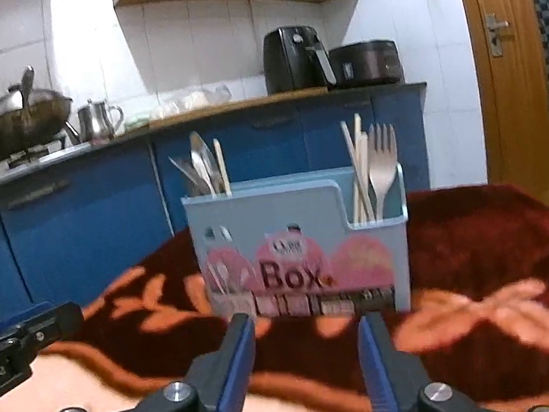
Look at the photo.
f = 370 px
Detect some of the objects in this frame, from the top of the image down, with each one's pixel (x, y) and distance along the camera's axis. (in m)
- black air fryer: [295, 57]; 1.262 m
- black rice cooker: [376, 62]; 1.402 m
- white plastic bag: [201, 98]; 1.055 m
- metal kettle: [94, 122]; 1.006 m
- fork: [383, 153]; 0.313 m
- light blue utensil box: [290, 244]; 0.292 m

